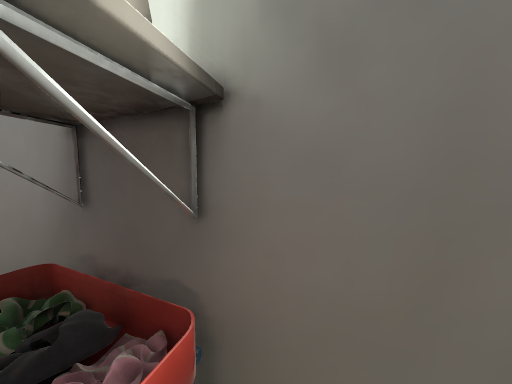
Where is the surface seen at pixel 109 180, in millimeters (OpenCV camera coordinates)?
(-311, -24, 384)

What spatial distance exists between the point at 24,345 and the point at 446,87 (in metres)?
0.620

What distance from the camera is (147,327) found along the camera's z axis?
0.288 meters

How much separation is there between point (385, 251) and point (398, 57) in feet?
0.715

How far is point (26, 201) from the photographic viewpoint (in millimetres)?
521

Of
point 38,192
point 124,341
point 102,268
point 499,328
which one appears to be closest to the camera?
point 499,328

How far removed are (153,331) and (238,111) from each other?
363mm

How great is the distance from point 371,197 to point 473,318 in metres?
0.159

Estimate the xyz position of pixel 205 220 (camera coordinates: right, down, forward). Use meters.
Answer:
(-0.085, 0.048, 0.304)

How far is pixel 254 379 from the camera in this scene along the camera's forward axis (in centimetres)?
29.5

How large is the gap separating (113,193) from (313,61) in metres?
0.437

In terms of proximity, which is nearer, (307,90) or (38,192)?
(307,90)

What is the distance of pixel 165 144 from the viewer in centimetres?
32.2

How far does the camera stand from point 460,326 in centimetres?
19.6

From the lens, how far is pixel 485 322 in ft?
0.619

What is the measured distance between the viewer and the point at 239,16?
0.841 ft

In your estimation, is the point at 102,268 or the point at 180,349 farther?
the point at 102,268

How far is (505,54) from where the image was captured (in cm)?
16.9

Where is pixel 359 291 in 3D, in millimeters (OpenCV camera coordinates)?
(131, 126, 229)

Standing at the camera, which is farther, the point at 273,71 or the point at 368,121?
the point at 273,71

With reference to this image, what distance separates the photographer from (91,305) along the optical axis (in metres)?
0.342

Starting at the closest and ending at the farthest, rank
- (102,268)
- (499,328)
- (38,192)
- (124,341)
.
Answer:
(499,328) → (124,341) → (102,268) → (38,192)

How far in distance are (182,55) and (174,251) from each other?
11.83 inches
